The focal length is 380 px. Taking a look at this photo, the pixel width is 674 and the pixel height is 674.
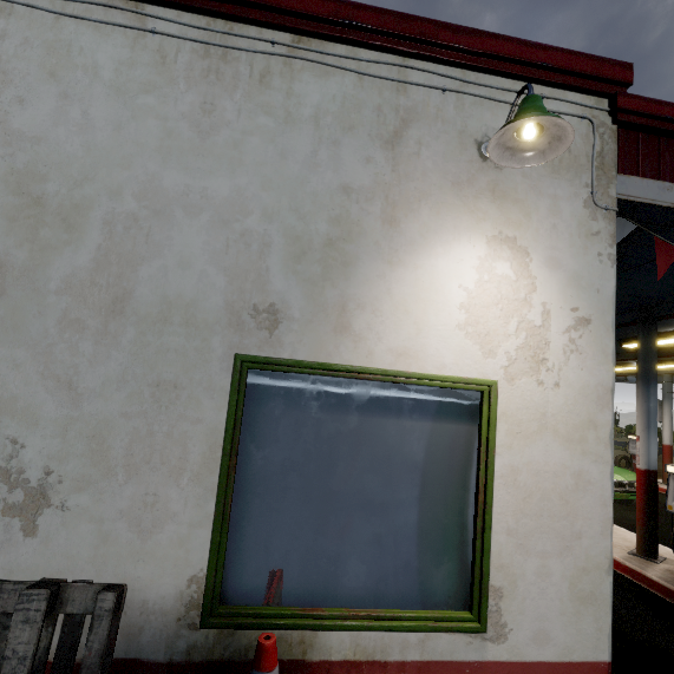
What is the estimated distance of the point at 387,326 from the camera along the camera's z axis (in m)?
2.50

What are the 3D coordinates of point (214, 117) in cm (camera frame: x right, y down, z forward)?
(-81, -144, 256)

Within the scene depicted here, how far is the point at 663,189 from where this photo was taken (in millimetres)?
2879

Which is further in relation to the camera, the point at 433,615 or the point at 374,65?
the point at 374,65

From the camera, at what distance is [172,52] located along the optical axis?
2595 millimetres

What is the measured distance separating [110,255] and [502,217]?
262 cm

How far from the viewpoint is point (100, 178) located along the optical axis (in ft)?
7.98

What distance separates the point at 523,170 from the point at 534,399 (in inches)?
65.4

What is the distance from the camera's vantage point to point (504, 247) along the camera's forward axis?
267 centimetres

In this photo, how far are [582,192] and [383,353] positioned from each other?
1.95 meters

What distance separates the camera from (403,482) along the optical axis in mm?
2429

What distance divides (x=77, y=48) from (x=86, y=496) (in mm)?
2790

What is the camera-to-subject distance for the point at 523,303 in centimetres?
263

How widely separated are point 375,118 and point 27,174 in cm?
224

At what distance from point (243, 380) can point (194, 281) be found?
0.70m

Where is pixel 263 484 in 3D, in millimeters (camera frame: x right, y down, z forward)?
(-454, 922, 2337)

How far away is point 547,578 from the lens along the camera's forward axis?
94.1 inches

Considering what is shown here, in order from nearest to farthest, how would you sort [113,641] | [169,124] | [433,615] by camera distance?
[113,641]
[433,615]
[169,124]

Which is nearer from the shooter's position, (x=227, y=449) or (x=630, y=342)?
(x=227, y=449)

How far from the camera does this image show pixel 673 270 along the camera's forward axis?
4779mm

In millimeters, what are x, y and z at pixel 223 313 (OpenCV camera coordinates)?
(-709, -144, 2399)

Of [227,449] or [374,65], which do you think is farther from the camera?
[374,65]

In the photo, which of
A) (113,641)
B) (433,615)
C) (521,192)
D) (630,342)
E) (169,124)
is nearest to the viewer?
(113,641)
